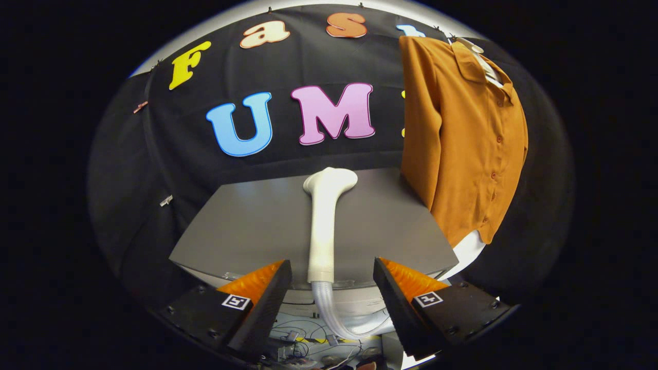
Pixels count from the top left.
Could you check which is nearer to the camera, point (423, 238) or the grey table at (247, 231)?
point (423, 238)
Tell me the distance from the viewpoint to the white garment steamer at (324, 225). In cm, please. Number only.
24.7
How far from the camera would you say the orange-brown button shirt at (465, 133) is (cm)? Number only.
21.4
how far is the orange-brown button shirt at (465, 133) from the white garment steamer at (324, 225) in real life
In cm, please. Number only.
31.0
